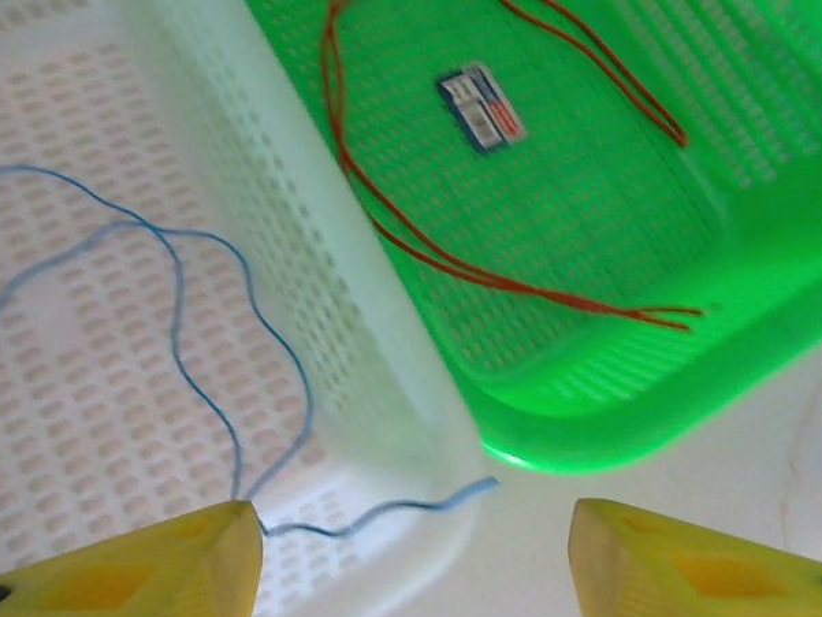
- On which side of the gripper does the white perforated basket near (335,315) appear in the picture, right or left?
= left
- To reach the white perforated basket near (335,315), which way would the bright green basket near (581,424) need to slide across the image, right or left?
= left
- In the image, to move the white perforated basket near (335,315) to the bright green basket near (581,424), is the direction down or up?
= down
